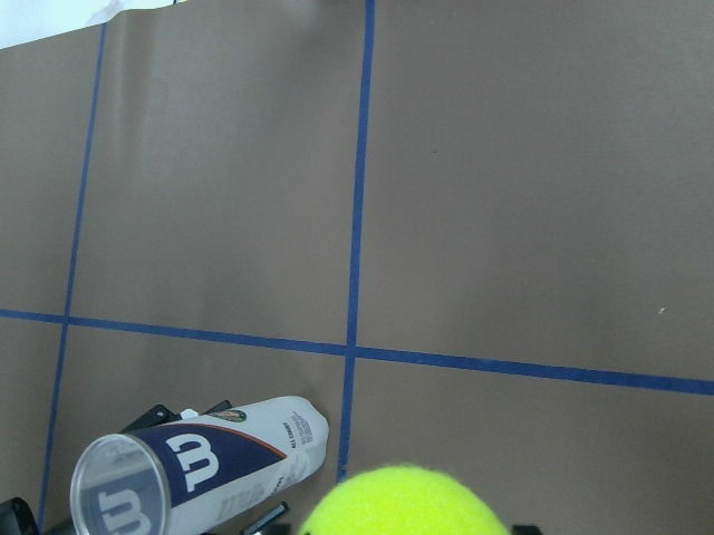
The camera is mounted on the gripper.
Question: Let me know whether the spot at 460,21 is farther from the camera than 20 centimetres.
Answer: Yes.

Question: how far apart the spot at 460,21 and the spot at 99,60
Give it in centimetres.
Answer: 49.2

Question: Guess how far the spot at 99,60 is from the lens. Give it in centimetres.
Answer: 68.9

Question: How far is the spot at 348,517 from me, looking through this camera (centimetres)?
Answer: 13.8

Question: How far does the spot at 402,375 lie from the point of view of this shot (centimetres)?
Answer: 45.6

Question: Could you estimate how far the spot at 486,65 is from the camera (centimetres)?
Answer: 46.0

